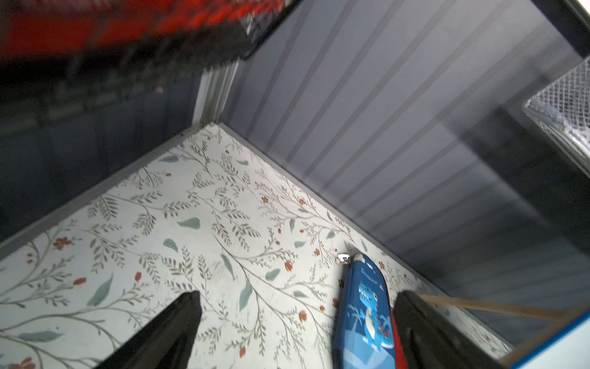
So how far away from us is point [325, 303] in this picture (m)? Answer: approximately 0.357 m
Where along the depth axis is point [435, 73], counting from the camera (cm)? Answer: approximately 32.8 cm
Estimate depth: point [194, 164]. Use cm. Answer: approximately 38.1 cm
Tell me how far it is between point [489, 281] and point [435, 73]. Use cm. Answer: approximately 51.5 cm
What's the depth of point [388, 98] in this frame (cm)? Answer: approximately 36.8 cm
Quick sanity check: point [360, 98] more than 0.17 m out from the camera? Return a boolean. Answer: true
